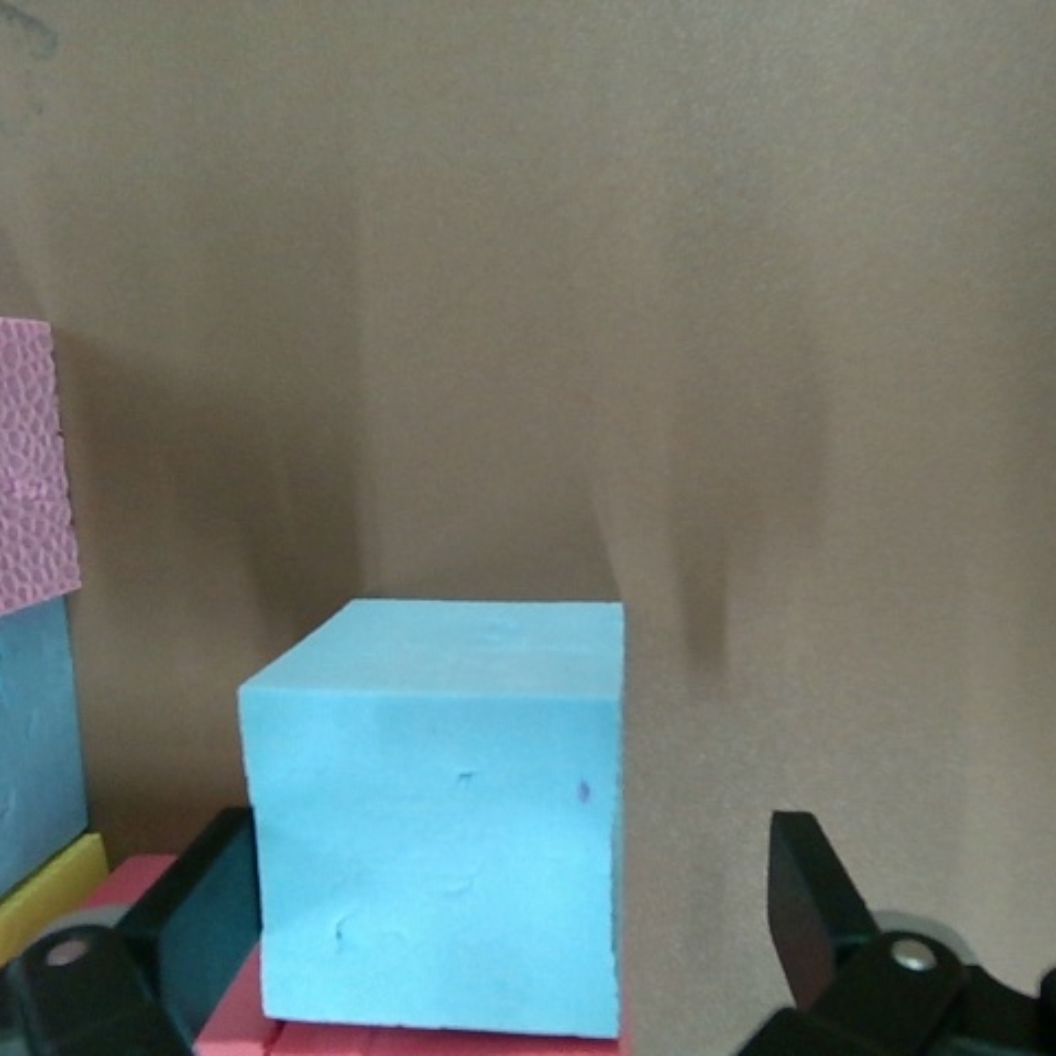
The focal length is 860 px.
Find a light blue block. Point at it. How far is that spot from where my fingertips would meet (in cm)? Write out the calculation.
Where the fingertips would meet: pixel (518, 859), depth ≈ 16.4 cm
Light blue block: pixel (438, 821), depth ≈ 13.2 cm
Ahead = object depth - fingertip depth = 13.2 - 16.4 = -3.2 cm
Right of the fingertips ≈ -1.0 cm
Down from the fingertips ≈ -1.8 cm
Straight-line distance = √(ahead² + right² + down²) = √((-3.2)² + (-1.0)² + (-1.8)²) = 3.8 cm
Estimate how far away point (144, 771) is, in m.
0.200
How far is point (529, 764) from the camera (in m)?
0.129
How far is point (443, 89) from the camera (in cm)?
16.9
